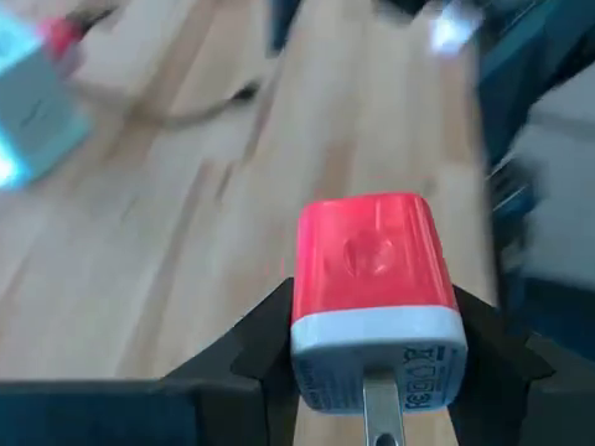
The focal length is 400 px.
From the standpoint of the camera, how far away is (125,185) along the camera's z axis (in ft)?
1.122

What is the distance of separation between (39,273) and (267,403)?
289mm

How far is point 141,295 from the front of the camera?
29.7 cm

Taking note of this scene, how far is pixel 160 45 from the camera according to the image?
437 millimetres

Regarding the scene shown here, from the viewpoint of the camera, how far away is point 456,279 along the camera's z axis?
0.351 metres

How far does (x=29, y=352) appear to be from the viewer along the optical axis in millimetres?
266

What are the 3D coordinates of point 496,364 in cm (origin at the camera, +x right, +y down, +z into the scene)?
(3.3, 2.4, 6.4)

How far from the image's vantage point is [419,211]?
0.085 meters

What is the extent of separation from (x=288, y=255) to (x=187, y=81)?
21.7 cm

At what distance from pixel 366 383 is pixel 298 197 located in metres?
0.298

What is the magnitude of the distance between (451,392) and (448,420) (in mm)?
250

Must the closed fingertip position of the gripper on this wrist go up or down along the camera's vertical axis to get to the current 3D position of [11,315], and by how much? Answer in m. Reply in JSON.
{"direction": "down", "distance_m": 0.041}

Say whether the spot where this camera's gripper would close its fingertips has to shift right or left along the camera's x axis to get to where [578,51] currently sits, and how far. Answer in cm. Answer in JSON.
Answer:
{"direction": "right", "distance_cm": 9.8}

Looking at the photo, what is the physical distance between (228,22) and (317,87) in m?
0.137

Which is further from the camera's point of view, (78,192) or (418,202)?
(78,192)

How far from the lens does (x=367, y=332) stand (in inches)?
2.70

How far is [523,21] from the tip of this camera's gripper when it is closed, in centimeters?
14.7

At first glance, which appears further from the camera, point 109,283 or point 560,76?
point 109,283

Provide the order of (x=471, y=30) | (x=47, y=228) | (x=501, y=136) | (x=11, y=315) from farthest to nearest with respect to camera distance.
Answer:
(x=47, y=228)
(x=11, y=315)
(x=471, y=30)
(x=501, y=136)

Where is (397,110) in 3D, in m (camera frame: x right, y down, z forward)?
(0.115, -0.129, 0.456)

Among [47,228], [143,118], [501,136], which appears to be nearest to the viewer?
[501,136]

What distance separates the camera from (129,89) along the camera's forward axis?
15.62 inches

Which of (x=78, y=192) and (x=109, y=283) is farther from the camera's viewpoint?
(x=78, y=192)

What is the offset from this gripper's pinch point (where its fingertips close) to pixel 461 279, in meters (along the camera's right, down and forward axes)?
(0.131, 0.031, 0.244)

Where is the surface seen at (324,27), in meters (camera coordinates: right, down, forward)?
(0.035, -0.250, 0.512)

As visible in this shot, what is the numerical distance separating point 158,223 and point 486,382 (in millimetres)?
300

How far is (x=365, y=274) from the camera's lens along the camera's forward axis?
0.076 meters
